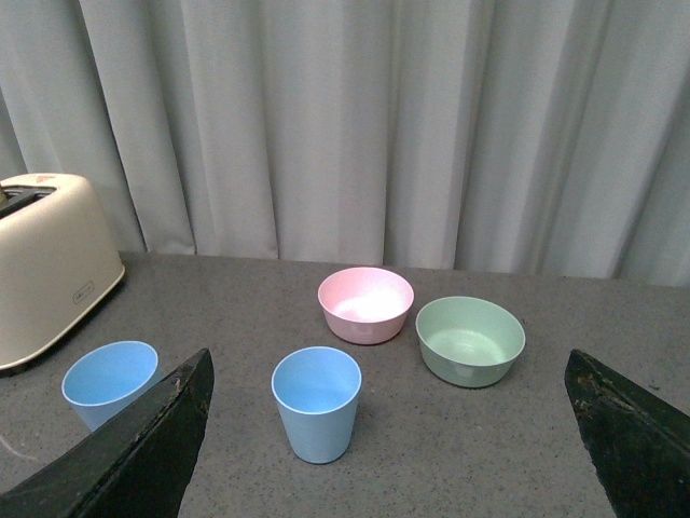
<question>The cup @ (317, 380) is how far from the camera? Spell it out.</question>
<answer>Sixteen inches</answer>
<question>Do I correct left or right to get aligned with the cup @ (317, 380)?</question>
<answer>Left</answer>
